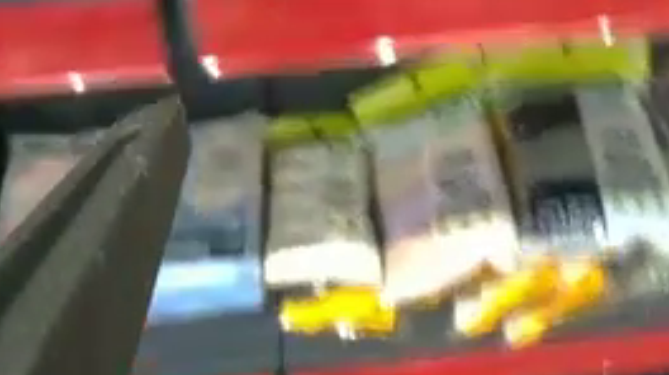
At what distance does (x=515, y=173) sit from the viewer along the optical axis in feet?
2.297

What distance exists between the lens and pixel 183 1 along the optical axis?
0.356 metres

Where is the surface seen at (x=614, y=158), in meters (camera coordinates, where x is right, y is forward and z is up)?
(0.237, 0.684, 0.024)

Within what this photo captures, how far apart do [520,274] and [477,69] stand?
206mm

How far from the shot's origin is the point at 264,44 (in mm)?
362

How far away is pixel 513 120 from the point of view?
2.413ft

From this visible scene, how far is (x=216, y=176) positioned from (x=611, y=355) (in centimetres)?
38.6

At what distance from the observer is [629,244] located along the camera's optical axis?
64.1 cm

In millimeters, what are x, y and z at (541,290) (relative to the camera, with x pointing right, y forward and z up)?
(169, 671, -84)

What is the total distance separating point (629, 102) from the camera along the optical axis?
73.3cm

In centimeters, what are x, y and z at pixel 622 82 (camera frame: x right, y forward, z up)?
(26.8, 75.0, 9.8)

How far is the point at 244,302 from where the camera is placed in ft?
2.404

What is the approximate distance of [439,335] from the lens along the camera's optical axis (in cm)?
71.4

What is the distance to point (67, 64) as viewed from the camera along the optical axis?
367 millimetres

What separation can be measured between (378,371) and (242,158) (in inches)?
9.02

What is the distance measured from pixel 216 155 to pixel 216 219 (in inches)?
2.64

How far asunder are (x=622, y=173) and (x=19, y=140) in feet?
1.785
